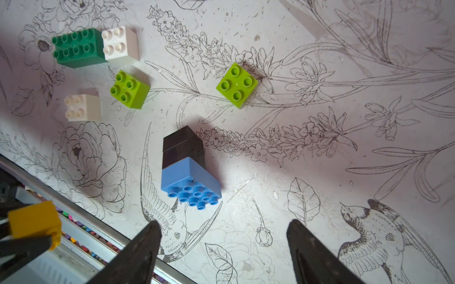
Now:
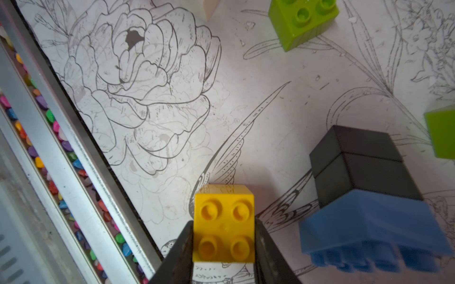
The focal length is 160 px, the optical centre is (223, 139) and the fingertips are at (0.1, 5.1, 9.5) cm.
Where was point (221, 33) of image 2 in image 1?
[109, 121]
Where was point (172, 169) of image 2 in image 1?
[127, 203]
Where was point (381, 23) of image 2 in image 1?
[173, 62]
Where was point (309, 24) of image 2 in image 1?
[131, 97]
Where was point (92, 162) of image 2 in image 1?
[94, 224]
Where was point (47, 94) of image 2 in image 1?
[58, 204]
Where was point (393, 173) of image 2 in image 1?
[183, 149]
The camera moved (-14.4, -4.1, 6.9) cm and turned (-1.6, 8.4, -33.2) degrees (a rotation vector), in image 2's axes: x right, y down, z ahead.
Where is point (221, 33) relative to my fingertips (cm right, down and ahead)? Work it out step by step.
In image 1: (109, 121)
Lens distortion: small
Corrected for the turn = (109, 121) rotated by (1.6, -8.4, 33.2) degrees = (104, 40)
Parallax in x = 104 - 221 = -117 px
Pixels from centre = 104 - 223 = -119 px
Depth = (focal length * move right - pixels from centre * move ahead) / parallax = (160 * (-14.4) - (-119) * 6.9) / (-117) = (-2304 - (-821.1)) / (-117) = -1482.9 / (-117) = 12.7 cm
Right of the camera: about -0.1 cm
Down from the camera: about -7.9 cm
From the fingertips = (right, down, depth) - fingertips = (-0.1, -7.9, 12.7) - (0.1, 5.1, 9.5) = (-0.2, -13.0, 3.2) cm
Between the fingers? no
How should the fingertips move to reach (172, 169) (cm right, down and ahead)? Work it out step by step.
In image 1: (127, 203)
Lens distortion: small
Corrected for the turn = (127, 203) rotated by (1.6, -8.4, 33.2) degrees = (72, 128)
Parallax in x = 72 - 172 = -100 px
Pixels from centre = 72 - 223 = -151 px
Depth = (focal length * move right - pixels from centre * move ahead) / parallax = (160 * (-14.4) - (-151) * 6.9) / (-100) = (-2304 - (-1041.9)) / (-100) = -1262.1 / (-100) = 12.6 cm
Right of the camera: about -4.0 cm
Down from the camera: about 2.2 cm
From the fingertips = (right, down, depth) - fingertips = (-4.0, 2.2, 12.6) - (0.1, 5.1, 9.5) = (-4.1, -2.9, 3.1) cm
Between the fingers? no
